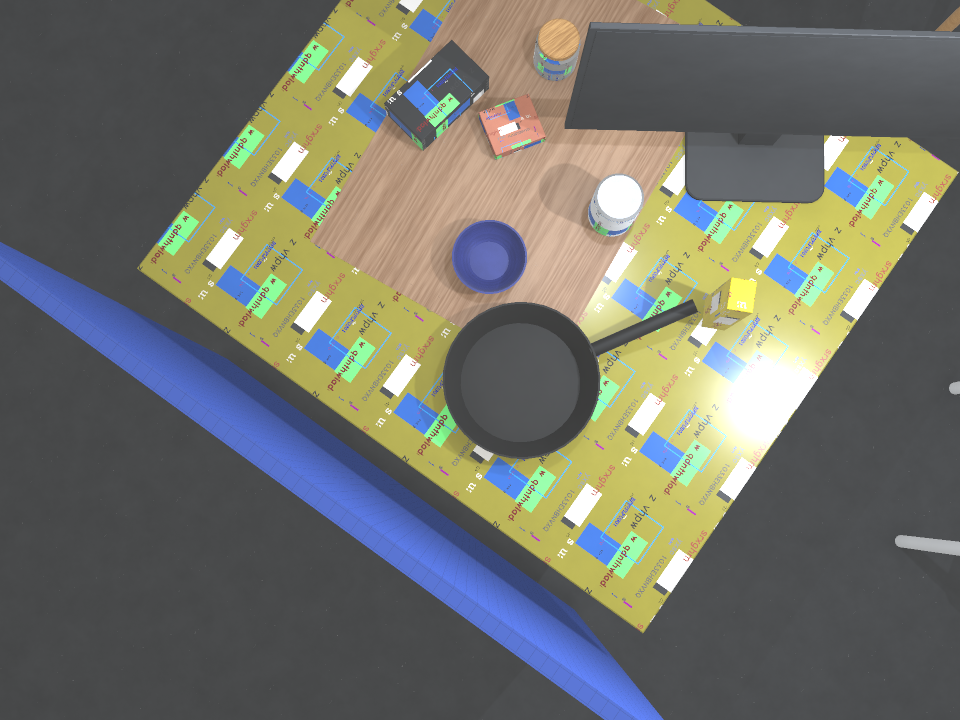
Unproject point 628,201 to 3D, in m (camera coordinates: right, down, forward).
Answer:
(0.221, -0.236, 1.705)

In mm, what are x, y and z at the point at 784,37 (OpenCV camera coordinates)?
(362, -383, 1362)

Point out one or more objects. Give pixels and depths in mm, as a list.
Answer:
- jar (556,49): 1743 mm
- bowl (489,256): 1803 mm

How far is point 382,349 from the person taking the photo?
179.1cm

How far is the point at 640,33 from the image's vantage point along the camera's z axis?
1.360 metres

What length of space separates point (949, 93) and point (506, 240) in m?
0.665

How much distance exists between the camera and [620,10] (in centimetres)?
185.2

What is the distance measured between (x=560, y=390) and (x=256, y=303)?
0.495 meters

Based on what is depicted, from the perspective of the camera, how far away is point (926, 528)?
2.643 metres

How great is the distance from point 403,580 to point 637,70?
1.491 meters

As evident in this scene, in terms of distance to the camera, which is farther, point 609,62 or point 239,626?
point 239,626

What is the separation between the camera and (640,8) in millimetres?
1853

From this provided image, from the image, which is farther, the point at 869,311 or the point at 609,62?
the point at 869,311

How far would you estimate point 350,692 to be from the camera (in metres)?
2.596

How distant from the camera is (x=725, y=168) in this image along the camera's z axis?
1814mm

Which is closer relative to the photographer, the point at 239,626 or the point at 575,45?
the point at 575,45

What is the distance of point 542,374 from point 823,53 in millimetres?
637

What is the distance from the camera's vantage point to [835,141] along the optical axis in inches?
72.09
